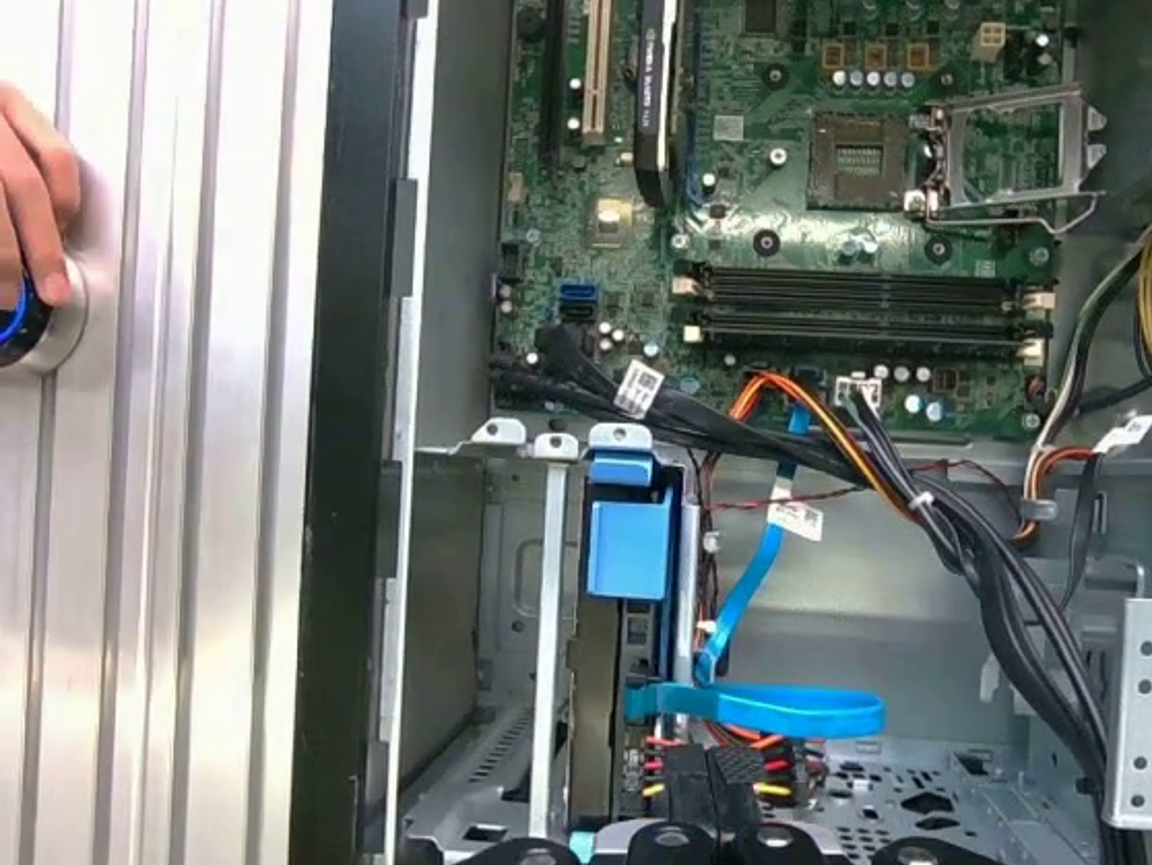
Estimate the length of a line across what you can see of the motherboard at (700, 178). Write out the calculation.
Actual size ~ 24.0 cm
Edges: (507, 165), (1061, 203)
Size in pixels = sqrt((1061 - 507)**2 + (203 - 165)**2) = 555 px
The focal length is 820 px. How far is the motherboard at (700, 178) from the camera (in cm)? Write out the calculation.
Depth = focal length * actual size / size in pixels = 820 * 24.0 / 555 = 35.5 cm
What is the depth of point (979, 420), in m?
0.357
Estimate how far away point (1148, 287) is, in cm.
32.8
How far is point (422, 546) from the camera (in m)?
0.300
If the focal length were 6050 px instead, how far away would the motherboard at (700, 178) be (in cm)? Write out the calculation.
Depth = focal length * actual size / size in pixels = 6050 * 24.0 / 555 = 261.6 cm
